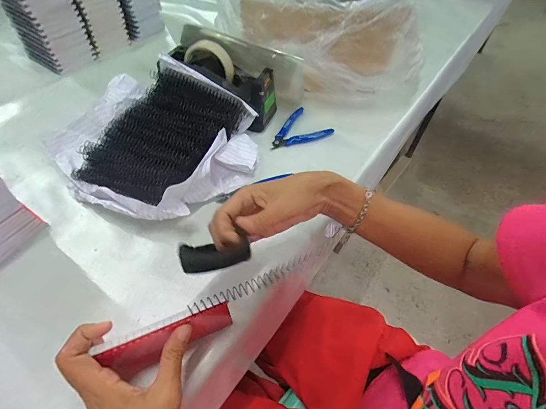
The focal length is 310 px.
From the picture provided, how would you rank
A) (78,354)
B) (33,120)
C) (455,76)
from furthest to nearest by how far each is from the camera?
(455,76) → (33,120) → (78,354)

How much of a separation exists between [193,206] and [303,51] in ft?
1.03

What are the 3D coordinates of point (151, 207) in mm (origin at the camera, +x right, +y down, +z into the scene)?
(-156, 3, 400)

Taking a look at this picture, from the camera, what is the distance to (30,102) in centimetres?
58.7

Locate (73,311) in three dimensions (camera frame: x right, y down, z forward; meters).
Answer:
(-0.229, 0.123, 0.356)

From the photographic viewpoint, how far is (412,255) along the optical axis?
38.0 centimetres

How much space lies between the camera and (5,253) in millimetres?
395

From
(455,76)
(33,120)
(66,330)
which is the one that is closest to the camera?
(66,330)

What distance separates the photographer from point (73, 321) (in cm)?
34.9

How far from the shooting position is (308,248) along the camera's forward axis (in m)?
0.42

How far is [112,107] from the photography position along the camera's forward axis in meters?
0.51

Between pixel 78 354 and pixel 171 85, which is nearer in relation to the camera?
pixel 78 354

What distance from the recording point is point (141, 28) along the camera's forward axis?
0.73 meters

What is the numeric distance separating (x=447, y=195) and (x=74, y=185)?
1.48 meters

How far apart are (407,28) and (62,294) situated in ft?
2.03

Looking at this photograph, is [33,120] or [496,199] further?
[496,199]

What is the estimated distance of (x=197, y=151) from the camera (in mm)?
456

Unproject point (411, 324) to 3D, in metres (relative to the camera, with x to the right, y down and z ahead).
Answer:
(0.494, 0.430, 1.108)

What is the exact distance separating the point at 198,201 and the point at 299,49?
0.30 metres

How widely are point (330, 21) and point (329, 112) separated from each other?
0.17 m

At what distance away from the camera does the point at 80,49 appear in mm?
656

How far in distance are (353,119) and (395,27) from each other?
17.4 centimetres

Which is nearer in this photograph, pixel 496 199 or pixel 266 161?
pixel 266 161
